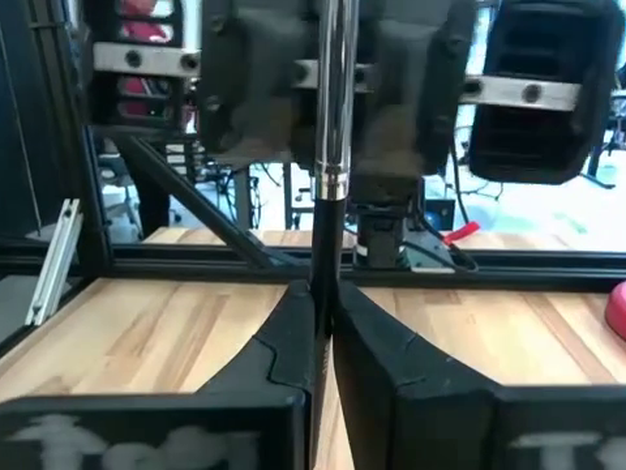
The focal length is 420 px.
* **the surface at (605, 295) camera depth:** 47.5 centimeters
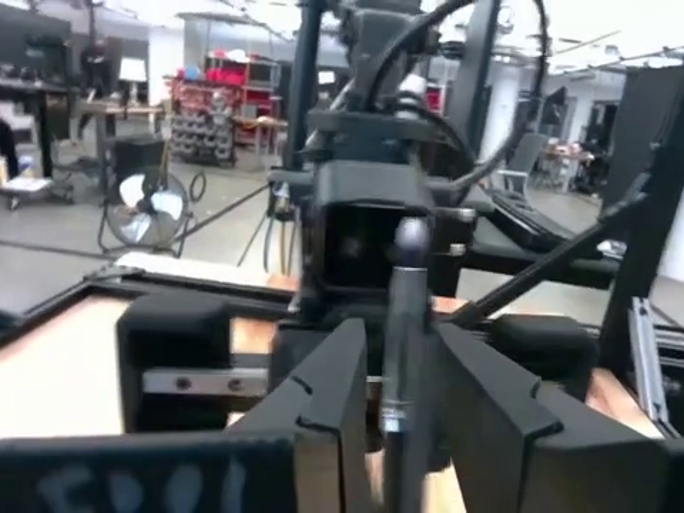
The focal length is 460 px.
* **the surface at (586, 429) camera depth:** 5.9 centimeters
